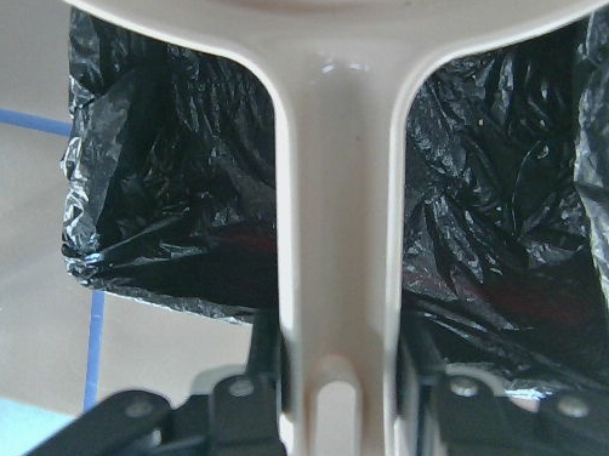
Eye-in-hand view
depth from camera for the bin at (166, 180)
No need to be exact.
Somewhere near 13 inches.
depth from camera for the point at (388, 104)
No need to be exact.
Somewhere near 5 inches.
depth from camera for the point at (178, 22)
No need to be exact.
Somewhere near 5 inches.
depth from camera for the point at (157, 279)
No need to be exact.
Somewhere near 13 inches.
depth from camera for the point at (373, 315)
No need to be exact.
Somewhere near 5 inches.
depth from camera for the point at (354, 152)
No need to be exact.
Somewhere near 5 inches.
